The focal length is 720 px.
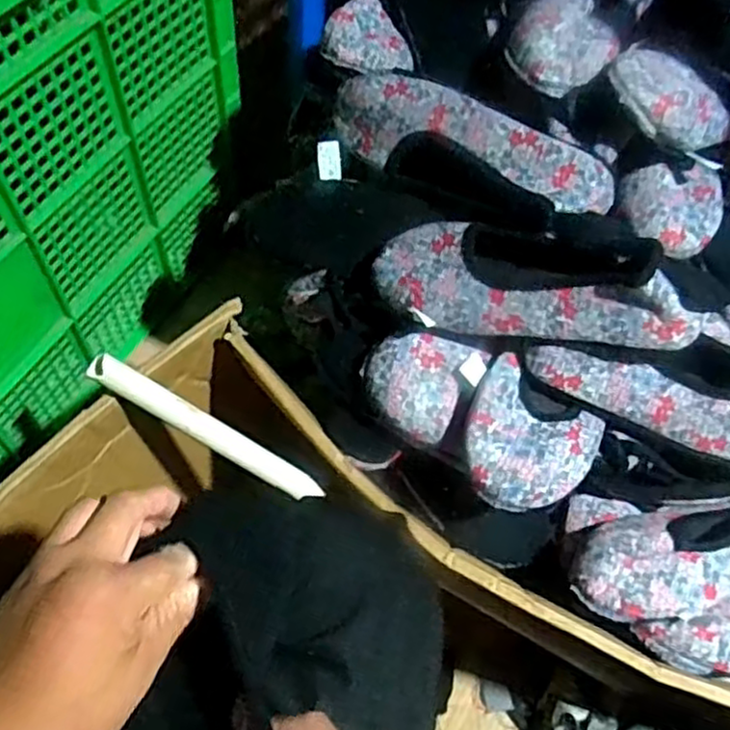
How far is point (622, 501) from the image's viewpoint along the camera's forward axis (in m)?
0.647

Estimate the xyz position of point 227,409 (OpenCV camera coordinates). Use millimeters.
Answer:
(-146, 48, 771)

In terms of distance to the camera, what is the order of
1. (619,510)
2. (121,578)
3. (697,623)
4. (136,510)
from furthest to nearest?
(619,510)
(697,623)
(136,510)
(121,578)

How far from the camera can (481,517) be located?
63.1cm

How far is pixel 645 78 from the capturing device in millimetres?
591

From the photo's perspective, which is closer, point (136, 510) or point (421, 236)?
point (136, 510)

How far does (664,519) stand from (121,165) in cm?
64.7

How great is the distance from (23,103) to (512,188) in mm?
432

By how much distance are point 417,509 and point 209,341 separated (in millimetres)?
246

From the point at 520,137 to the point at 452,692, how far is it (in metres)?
0.567

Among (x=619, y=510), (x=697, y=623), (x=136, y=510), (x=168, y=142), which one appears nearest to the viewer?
(x=136, y=510)

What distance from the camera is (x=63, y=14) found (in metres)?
0.627

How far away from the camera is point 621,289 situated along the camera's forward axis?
1.730 ft

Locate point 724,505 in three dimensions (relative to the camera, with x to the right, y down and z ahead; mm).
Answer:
(313, 122, 631)

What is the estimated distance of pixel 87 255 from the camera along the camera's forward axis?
2.646ft

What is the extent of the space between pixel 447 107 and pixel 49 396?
1.879 ft

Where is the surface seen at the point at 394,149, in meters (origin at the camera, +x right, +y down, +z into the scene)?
(0.026, -0.194, 0.652)

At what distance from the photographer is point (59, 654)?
310mm

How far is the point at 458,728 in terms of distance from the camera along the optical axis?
75.6 centimetres

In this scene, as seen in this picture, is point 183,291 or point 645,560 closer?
point 645,560

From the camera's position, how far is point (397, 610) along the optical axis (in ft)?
1.312

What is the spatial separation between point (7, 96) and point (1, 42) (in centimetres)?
4.6
